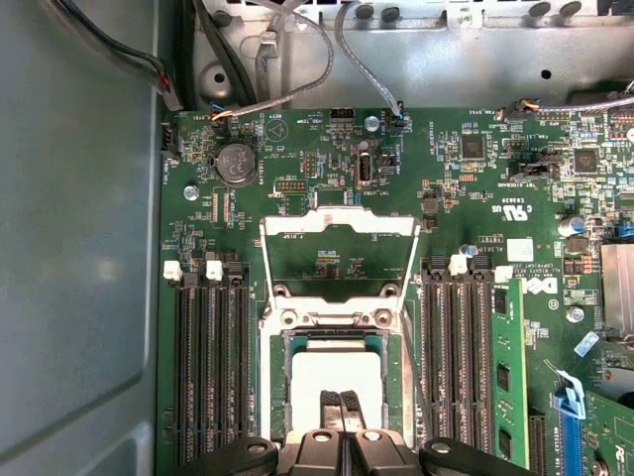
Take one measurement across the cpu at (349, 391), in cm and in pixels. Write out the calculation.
Physical size ≈ 4.4 cm
Opposite edges: (289, 391), (382, 391)
Size in pixels = 382 - 289 = 93 px
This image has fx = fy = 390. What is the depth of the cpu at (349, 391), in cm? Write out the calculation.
Distance = focal length × physical size / size in pixels = 390 × 4.4 / 93 = 18.5 cm
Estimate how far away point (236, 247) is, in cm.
20.2
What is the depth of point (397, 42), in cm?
22.3
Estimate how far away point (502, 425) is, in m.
0.179
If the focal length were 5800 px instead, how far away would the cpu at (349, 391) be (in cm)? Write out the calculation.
Distance = focal length × physical size / size in pixels = 5800 × 4.4 / 93 = 274.4 cm
